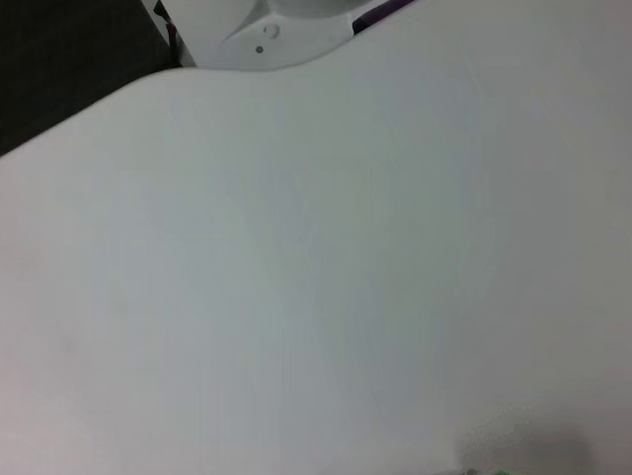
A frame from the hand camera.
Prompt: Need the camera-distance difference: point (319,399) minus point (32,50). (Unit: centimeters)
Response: About -84.0 cm.

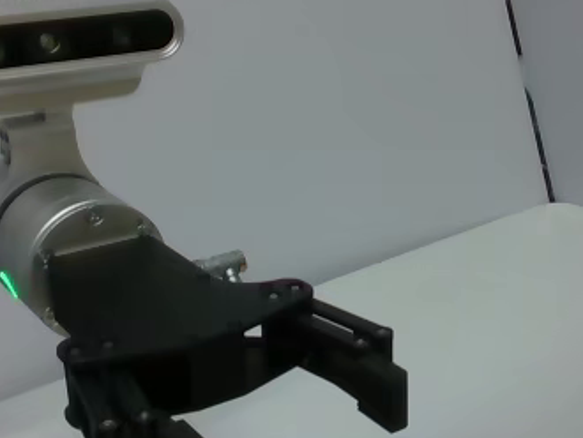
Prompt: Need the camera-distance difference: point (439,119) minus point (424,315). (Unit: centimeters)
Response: About 15.5 cm.

